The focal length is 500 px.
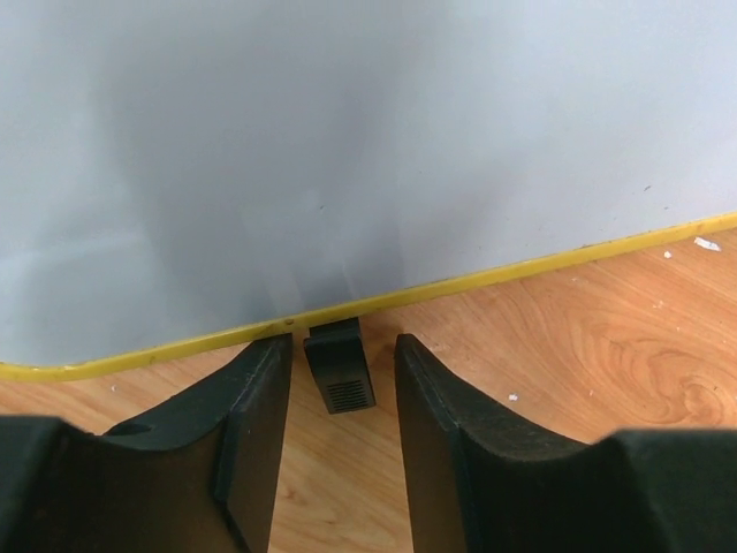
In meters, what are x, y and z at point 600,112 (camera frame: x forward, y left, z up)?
(0.098, -0.045, 0.032)

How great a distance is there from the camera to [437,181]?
0.11 m

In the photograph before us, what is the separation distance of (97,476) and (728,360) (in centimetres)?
18.3

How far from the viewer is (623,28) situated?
8.5cm

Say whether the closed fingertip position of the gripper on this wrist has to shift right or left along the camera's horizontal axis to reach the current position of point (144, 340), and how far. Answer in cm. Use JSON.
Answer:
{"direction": "left", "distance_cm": 5.3}

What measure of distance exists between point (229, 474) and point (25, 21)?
0.07 m

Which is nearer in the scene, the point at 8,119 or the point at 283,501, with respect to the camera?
the point at 8,119

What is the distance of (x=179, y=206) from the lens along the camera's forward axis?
99 millimetres

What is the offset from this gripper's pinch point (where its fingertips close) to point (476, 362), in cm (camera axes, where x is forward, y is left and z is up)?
(0.6, -4.1, -0.6)

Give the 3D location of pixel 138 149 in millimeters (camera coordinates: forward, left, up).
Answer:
(87, 41, 23)

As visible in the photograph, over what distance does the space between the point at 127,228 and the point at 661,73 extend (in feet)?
0.35

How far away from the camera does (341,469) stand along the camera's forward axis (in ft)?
0.49

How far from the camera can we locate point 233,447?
0.244 ft

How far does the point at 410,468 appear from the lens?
0.11 meters

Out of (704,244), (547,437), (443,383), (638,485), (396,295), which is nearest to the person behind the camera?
(638,485)

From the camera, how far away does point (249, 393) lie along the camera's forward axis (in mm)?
92

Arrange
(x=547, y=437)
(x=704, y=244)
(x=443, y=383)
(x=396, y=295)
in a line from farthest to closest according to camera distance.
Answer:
1. (x=704, y=244)
2. (x=396, y=295)
3. (x=443, y=383)
4. (x=547, y=437)

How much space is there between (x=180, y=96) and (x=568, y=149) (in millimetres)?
76

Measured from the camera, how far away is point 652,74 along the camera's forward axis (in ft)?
0.30

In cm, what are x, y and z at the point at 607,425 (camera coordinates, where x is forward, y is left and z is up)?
(15.8, -7.4, -4.7)

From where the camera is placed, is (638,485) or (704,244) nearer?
(638,485)

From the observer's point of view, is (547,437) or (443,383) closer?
(547,437)

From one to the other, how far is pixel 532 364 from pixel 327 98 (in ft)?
0.35

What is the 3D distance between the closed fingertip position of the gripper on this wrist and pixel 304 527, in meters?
0.06

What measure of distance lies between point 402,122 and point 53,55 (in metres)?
0.06

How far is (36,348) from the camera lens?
126 millimetres

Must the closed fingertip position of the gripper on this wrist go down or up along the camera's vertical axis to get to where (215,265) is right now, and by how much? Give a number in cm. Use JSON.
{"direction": "up", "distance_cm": 2.3}
